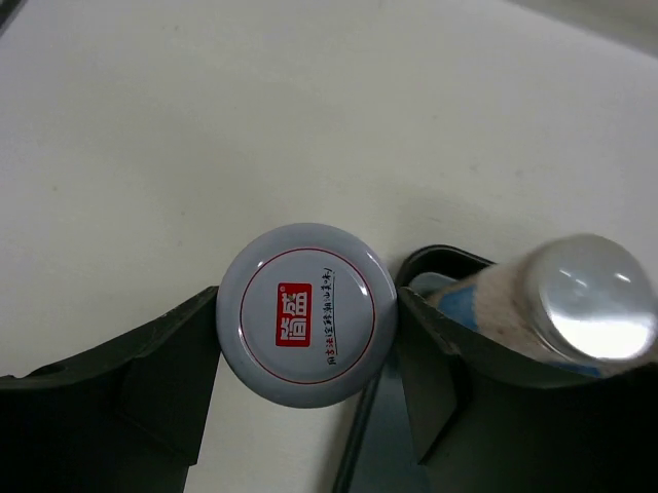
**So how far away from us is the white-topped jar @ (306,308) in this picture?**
Around 13.1 centimetres.

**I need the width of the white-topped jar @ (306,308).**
Around 5.9 centimetres.

